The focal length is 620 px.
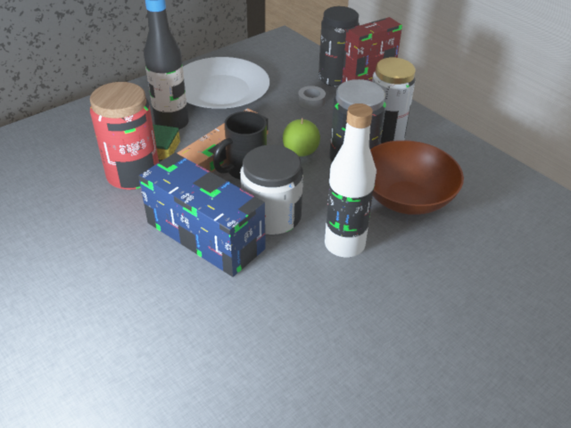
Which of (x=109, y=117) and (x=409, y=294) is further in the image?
(x=109, y=117)

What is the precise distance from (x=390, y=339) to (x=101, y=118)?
1.663 ft

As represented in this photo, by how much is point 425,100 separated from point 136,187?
78.0 centimetres

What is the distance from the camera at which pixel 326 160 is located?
1045 mm

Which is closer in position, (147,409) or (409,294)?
(147,409)

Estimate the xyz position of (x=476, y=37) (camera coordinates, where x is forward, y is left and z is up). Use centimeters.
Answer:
(126.6, -40.0, 36.8)

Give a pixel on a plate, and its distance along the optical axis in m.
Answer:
(224, 82), 1.211 m

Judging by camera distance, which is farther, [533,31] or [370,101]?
[533,31]

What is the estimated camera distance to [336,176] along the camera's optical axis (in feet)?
2.606

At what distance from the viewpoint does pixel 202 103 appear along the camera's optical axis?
114.1cm

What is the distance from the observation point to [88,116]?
112.6cm

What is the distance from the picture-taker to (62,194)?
0.971 m

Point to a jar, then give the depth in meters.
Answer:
(396, 95), 0.995 meters

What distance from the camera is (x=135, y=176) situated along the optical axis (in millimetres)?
958

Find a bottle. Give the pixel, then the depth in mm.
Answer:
(351, 186), 791 mm

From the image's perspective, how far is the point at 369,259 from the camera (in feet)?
2.882

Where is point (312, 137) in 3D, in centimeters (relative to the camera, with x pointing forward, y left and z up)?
(101.5, -4.5, 12.6)

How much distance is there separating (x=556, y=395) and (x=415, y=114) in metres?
0.595

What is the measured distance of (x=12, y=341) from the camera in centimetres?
77.5

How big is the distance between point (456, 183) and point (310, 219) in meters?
0.235
